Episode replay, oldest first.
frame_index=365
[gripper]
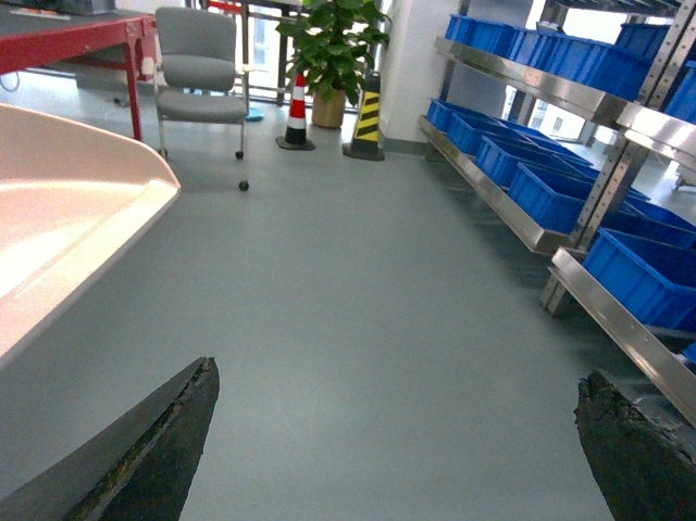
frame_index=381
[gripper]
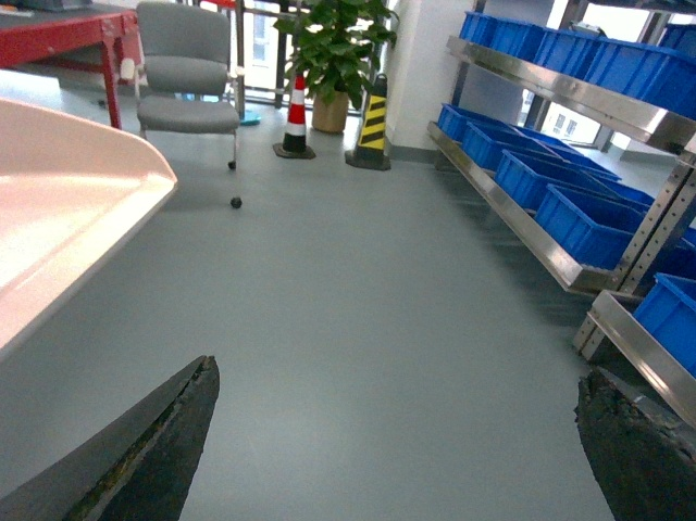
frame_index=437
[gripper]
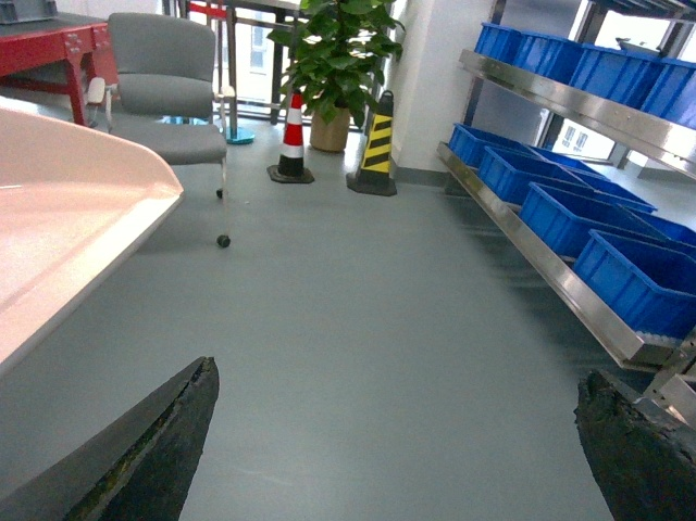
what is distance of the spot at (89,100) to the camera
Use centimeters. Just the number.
179
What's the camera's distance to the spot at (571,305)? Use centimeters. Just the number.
157
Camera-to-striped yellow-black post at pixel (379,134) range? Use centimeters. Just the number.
281
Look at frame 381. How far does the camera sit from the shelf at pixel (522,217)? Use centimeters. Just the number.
195
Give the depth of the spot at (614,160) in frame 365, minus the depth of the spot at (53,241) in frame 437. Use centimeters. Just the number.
138
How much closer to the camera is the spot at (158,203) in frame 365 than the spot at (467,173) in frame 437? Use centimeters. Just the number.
220
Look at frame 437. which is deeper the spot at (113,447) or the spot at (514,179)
spot at (514,179)
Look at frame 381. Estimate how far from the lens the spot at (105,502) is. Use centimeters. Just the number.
6
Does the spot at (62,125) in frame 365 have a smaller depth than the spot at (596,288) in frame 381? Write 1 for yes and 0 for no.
1
